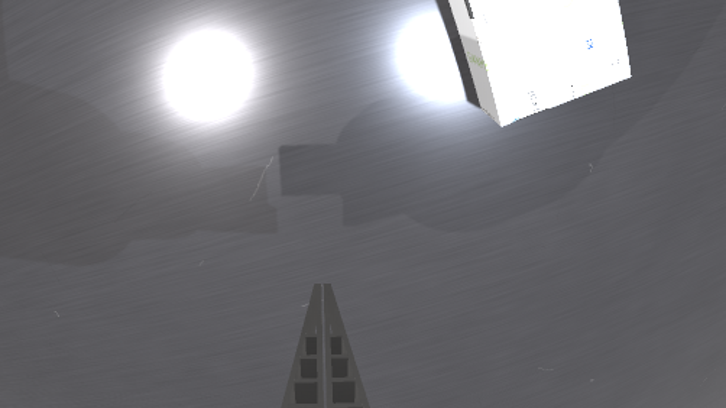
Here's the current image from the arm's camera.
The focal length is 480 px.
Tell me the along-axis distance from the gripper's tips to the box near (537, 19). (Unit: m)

roughly 0.027m

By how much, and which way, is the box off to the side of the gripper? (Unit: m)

0.075m right

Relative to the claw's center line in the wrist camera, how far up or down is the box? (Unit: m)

0.094m up

